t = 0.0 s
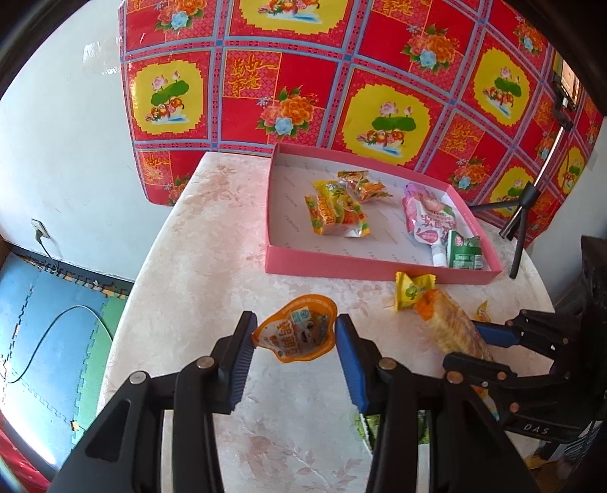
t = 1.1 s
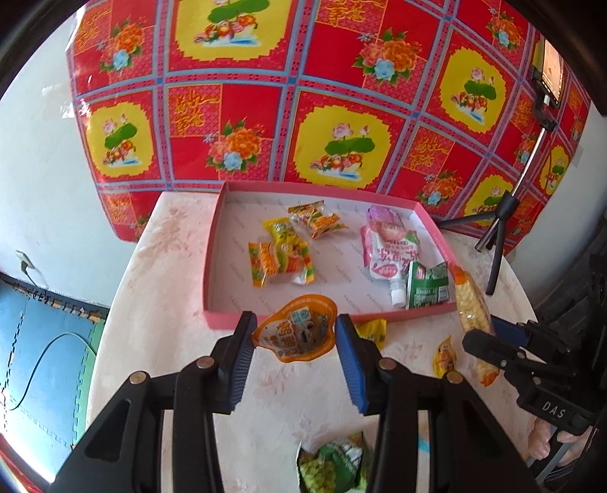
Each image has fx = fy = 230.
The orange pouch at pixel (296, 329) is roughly 3.8 cm across.
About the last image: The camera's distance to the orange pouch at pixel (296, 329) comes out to 10.4 cm.
